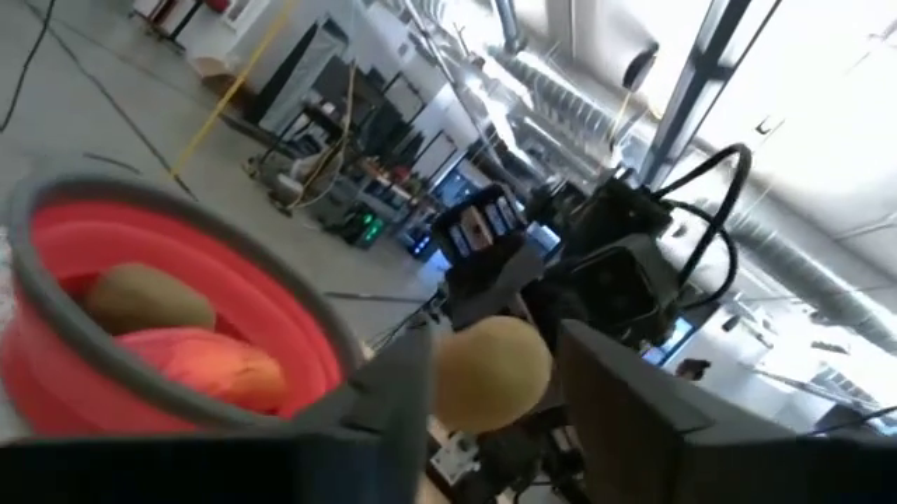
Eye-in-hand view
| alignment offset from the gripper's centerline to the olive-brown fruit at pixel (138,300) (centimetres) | 18 to the left, 5 down |
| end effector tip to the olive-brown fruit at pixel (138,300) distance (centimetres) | 23 |
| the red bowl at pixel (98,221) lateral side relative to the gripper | left |
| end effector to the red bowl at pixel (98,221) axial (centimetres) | 15 |
